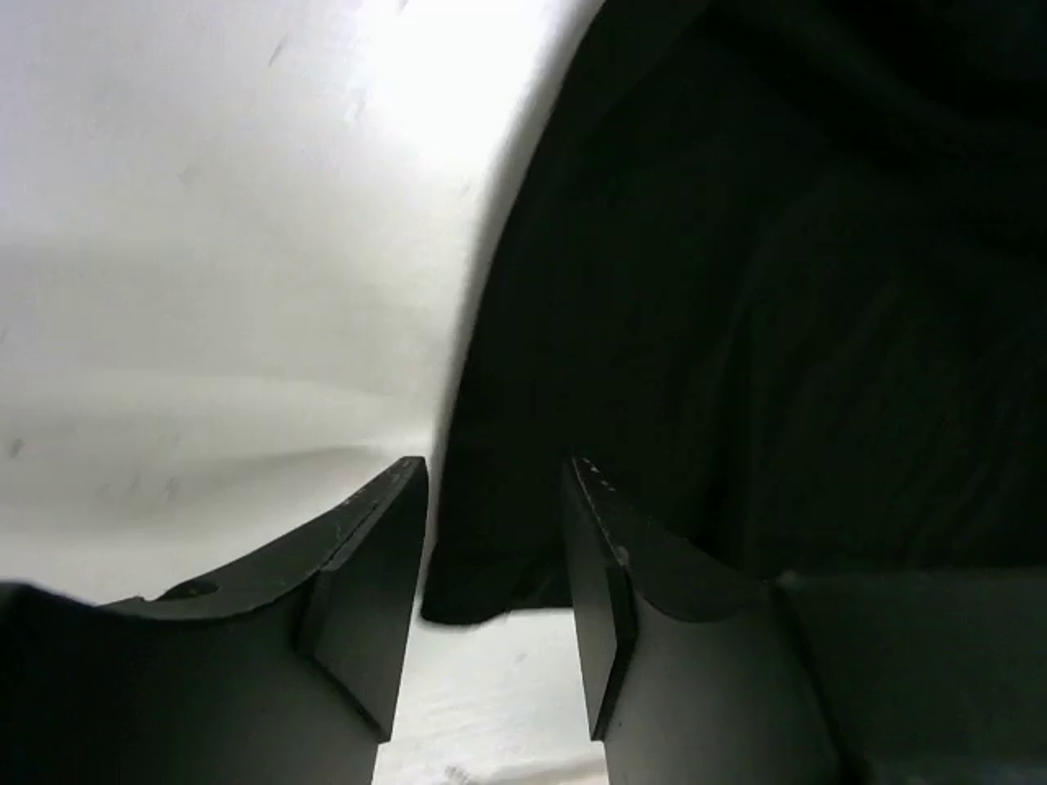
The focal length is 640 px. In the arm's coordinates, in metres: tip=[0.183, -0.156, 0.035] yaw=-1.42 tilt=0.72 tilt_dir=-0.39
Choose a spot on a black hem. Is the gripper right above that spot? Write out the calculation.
Black hem: at (471, 609)
Where the gripper would land: (451, 436)
Gap right in the picture ≈ 0.006 m
Gap up in the picture ≈ -0.056 m
Picture right, in the arm's axes = (cos(yaw), sin(yaw)) = (cos(-1.42), sin(-1.42)) = (0.150, -0.989)
Picture up, in the arm's axes = (-sin(yaw), cos(yaw)) = (0.989, 0.150)
Move = gap right × picture right + gap up × picture up = 0.006 × (0.150, -0.989) + (-0.056) × (0.989, 0.150) = (-0.054, -0.014) m
Target = tip + move = (0.183, -0.156) + (-0.054, -0.014) = (0.129, -0.170) m
Distance to move = √((-0.054)² + (-0.014)²) = 0.056 m
Lined up (within 0.02 m)? 0.056 ≥ 0.02, so no
